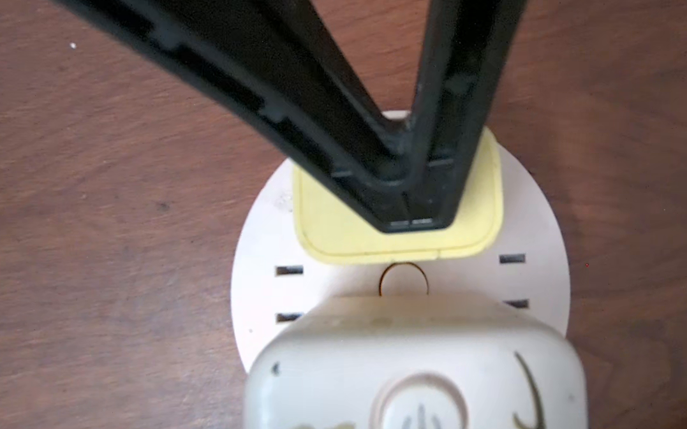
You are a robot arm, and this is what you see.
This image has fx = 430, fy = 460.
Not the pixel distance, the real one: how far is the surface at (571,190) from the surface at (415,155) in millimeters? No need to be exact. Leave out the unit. 97
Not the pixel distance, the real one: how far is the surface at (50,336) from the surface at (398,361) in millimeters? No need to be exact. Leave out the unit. 147
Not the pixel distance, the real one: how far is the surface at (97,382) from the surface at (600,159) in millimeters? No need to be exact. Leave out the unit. 188
